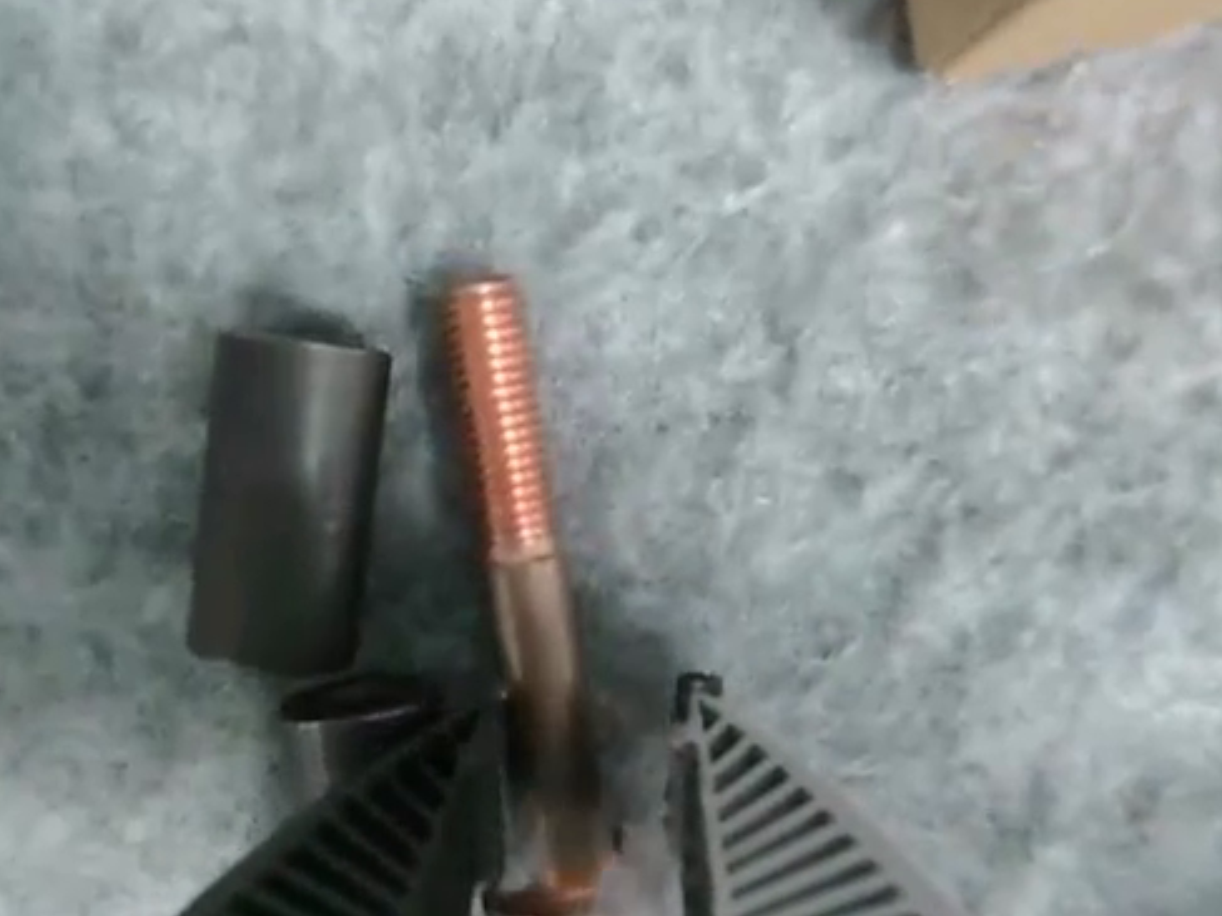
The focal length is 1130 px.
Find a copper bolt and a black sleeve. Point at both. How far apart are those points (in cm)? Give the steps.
Copper bolt: pixel (513, 505), depth ≈ 11.9 cm
Black sleeve: pixel (287, 495), depth ≈ 11.4 cm
Offset in the image plane ≈ 2.3 cm
Depth offset = 11.9 - 11.4 = 0.5 cm
Distance = √(offset in the image plane² + depth offset²) = √(2.3² + 0.5²) = 2.4 cm
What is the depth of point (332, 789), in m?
0.112
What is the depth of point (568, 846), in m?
0.119
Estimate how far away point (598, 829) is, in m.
0.121
